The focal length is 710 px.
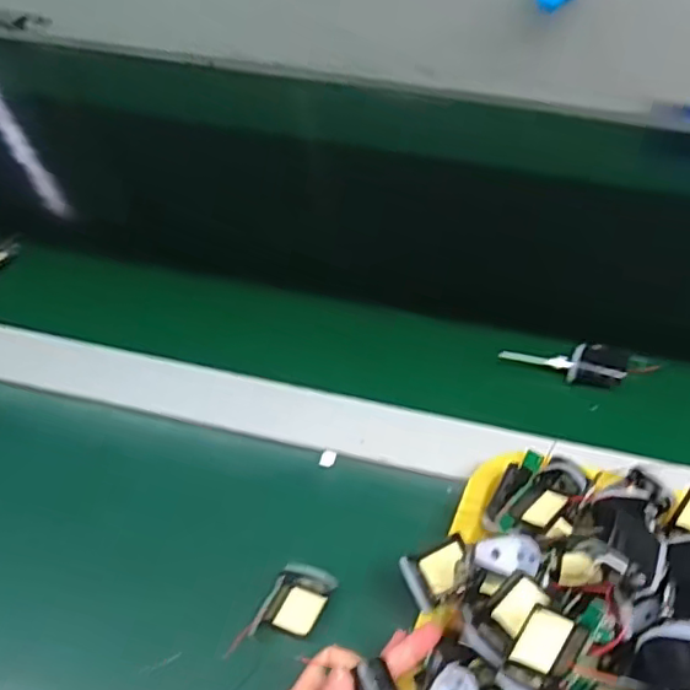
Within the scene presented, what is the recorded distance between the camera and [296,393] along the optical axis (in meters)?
0.599

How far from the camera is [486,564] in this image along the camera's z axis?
35.6cm

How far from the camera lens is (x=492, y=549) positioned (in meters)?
0.359

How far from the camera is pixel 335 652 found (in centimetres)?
34.4

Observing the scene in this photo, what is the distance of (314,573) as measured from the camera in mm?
446

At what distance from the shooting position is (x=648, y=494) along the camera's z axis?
41.4 centimetres

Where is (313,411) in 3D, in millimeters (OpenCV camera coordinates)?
(-22, 58, 589)

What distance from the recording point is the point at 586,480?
41.5cm

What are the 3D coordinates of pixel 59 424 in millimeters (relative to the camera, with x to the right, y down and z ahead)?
(-210, 67, 581)

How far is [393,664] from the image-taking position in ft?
1.135

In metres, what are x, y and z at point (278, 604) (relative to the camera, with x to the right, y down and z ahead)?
(-0.041, 0.167, 0.444)

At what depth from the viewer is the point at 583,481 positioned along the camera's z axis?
415 mm
